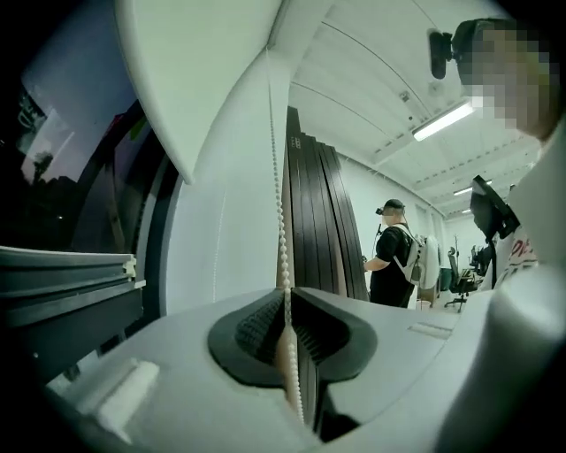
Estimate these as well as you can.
Which is nearest the camera out of the surface at x=330, y=126 and the surface at x=229, y=215? the surface at x=229, y=215
Find the depth of the surface at x=309, y=217. No need to be exact. 42 cm
The surface at x=266, y=223 — depth? No need to be exact. 31 cm
Find the distance between the surface at x=214, y=294 and the camera. No need to be exact. 24 cm
how far away is the surface at x=290, y=208 from the camera in this shot
No need to be exact. 41 cm
Estimate the camera's range to the surface at x=225, y=214. No need to be exact. 28 cm
Not the pixel distance, the real one: how far is the surface at x=225, y=214 from the surface at x=309, y=217? No need to be exact. 25 cm
I want to know how far the surface at x=330, y=126 is from the surface at x=214, y=294. No need to be exact. 226 cm
